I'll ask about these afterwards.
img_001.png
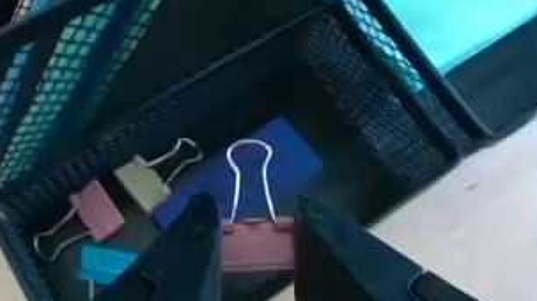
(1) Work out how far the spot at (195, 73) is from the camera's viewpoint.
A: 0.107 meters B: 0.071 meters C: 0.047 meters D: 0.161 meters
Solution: D
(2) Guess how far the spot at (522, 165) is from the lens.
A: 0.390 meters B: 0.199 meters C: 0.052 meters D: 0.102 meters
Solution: B
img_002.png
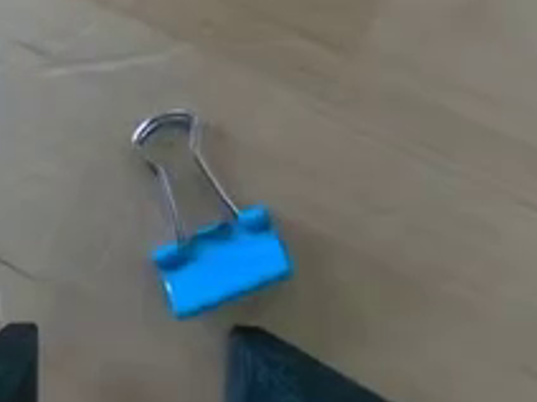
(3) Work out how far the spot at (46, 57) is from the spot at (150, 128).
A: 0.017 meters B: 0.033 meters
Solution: A
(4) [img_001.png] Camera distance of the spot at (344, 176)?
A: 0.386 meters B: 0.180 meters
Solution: B
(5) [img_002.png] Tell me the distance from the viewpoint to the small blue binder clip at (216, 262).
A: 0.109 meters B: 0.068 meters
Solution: A
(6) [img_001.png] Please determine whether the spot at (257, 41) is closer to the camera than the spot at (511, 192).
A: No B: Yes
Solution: B
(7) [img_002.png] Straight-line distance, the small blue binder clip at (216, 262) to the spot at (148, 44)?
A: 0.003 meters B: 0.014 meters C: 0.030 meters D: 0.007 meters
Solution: C
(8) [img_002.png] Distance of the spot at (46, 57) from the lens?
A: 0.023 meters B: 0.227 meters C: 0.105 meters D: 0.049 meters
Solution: C
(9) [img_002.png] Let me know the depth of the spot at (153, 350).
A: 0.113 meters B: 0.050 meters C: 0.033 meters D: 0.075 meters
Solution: A
